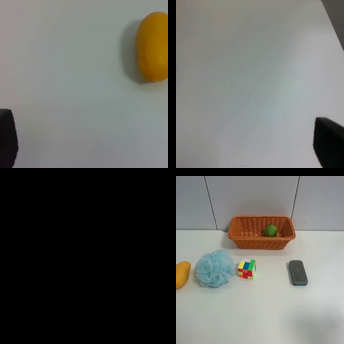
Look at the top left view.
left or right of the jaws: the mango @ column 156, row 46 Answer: right
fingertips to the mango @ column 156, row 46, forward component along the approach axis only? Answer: 0.18 metres
